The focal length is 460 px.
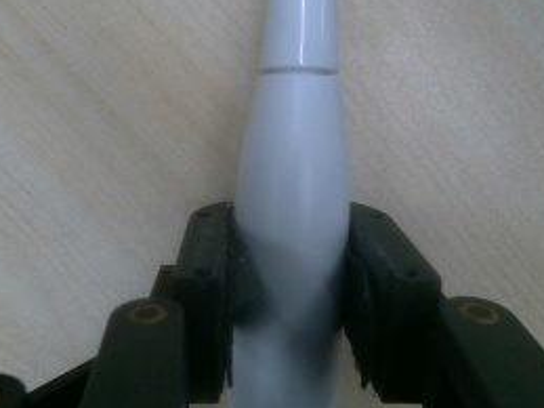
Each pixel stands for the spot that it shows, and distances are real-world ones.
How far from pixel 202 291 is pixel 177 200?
0.046 m

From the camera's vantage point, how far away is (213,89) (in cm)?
10.7

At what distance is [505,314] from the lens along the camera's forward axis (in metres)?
0.071

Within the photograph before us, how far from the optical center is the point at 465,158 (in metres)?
0.113

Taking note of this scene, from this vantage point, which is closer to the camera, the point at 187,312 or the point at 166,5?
the point at 187,312

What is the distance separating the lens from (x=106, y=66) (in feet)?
0.343

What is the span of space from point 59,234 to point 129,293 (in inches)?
0.91

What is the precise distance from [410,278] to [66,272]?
0.282ft

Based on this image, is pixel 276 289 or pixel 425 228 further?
pixel 425 228

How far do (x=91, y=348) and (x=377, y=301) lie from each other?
0.082 m

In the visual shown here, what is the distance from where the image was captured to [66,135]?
4.23 inches

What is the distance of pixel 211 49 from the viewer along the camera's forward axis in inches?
4.14

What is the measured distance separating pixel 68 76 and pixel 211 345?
7.3 centimetres

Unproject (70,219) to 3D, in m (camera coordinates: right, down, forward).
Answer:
(-0.051, 0.004, 0.112)

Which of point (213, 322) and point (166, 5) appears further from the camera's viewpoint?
point (166, 5)

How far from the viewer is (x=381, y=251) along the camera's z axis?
80mm

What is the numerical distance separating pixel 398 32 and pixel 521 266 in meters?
0.066

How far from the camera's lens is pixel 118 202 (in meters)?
0.111

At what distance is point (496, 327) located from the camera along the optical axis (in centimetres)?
6.7

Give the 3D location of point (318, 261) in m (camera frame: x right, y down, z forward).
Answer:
(0.008, 0.011, 0.084)

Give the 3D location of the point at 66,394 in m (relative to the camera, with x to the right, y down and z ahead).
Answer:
(-0.029, 0.027, 0.063)
